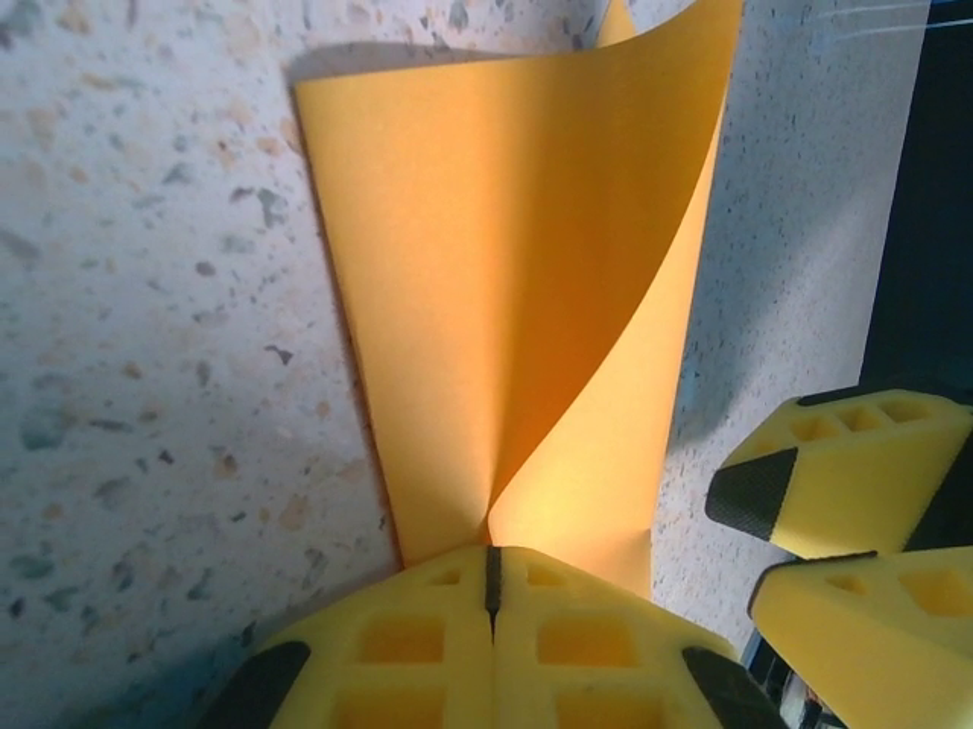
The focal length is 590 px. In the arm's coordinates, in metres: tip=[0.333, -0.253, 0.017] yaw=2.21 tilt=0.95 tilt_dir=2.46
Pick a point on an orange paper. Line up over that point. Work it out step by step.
Orange paper: pixel (502, 302)
Spot straight below the gripper: (460, 564)
Offset right in the picture ~ 0.001 m
Offset up in the picture ~ 0.044 m
Picture right, in the arm's axes = (cos(yaw), sin(yaw)) = (cos(2.21), sin(2.21)) = (-0.597, 0.803)
Picture up, in the arm's axes = (-sin(yaw), cos(yaw)) = (-0.803, -0.597)
Move = offset right * picture right + offset up * picture up = 0.001 * (-0.597, 0.803) + 0.044 * (-0.803, -0.597) = (-0.036, -0.025) m
New position = tip + move = (0.333, -0.253) + (-0.036, -0.025) = (0.297, -0.278) m
Length of the move = sqrt((-0.036)**2 + (-0.025)**2) = 0.044 m
Lined up to begin with (within 0.02 m)? 0.044 >= 0.02, so no
